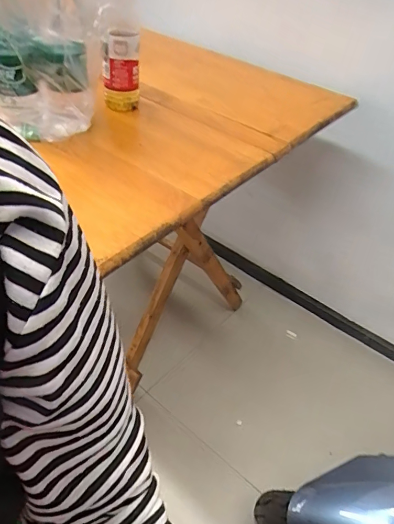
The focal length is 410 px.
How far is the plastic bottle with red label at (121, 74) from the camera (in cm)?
68.5
